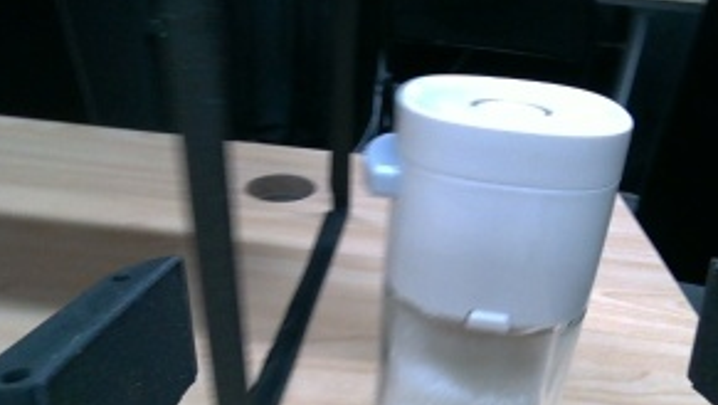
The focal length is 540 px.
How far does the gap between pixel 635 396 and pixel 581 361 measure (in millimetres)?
31

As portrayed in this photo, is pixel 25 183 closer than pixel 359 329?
No

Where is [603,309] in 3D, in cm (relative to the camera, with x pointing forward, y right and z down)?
(31.4, 14.9, 6.5)

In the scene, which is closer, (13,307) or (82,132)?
(13,307)

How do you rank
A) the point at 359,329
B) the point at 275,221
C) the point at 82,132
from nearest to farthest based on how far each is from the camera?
1. the point at 359,329
2. the point at 275,221
3. the point at 82,132

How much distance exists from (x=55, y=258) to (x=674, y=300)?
39.3 cm

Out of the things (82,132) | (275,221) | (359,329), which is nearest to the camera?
(359,329)

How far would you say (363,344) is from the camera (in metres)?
0.28

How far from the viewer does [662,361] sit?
0.27 m

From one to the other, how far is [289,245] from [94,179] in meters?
0.20

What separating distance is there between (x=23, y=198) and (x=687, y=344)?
0.46m

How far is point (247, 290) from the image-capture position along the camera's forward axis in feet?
1.05

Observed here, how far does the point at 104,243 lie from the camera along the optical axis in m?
0.36

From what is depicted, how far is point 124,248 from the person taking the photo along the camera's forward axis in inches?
14.10

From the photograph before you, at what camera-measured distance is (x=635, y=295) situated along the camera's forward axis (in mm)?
330

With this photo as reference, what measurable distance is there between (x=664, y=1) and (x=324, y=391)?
46.93 inches

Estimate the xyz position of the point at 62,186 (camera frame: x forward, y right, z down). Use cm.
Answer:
(43.9, -23.3, -1.2)

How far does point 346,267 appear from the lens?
34.8cm

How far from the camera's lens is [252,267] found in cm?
34.3

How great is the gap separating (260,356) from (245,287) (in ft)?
0.21

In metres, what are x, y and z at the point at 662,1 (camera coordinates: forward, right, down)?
(1.104, 0.636, -0.420)

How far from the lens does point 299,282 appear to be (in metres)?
0.33
